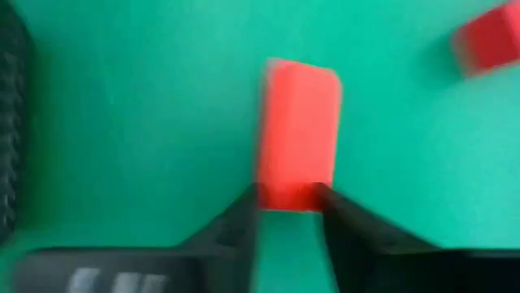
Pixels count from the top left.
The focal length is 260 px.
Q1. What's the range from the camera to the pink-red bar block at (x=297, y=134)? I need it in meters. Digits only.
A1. 0.11

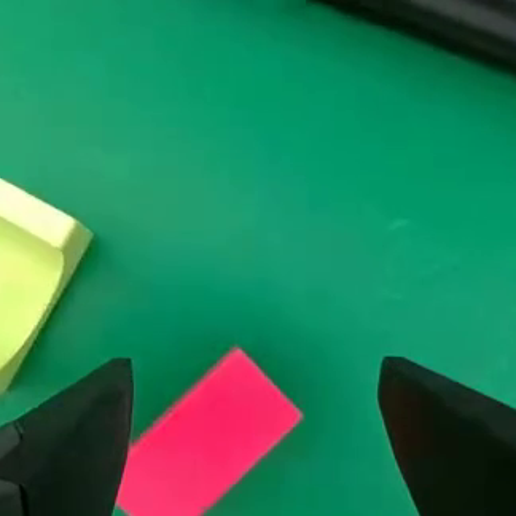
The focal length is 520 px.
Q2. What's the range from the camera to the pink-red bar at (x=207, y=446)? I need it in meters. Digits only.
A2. 0.15

